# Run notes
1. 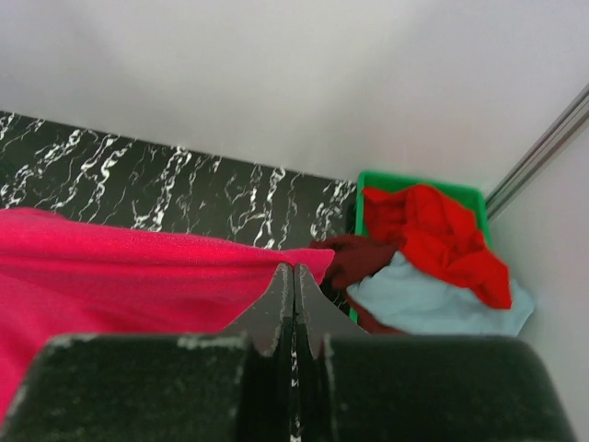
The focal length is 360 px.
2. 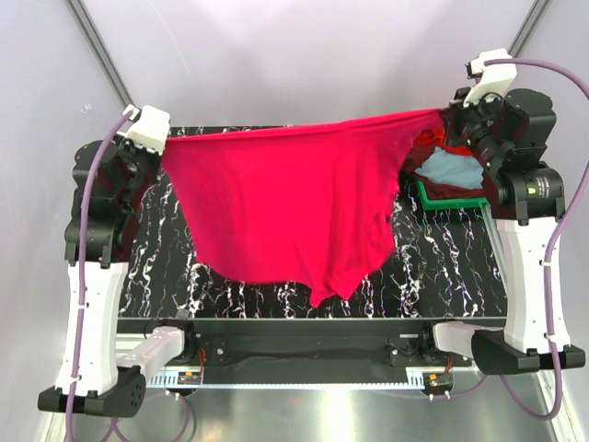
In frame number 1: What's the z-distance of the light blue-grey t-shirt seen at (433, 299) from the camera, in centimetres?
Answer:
52.6
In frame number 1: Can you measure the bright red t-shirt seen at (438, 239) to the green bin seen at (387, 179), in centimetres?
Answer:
20.1
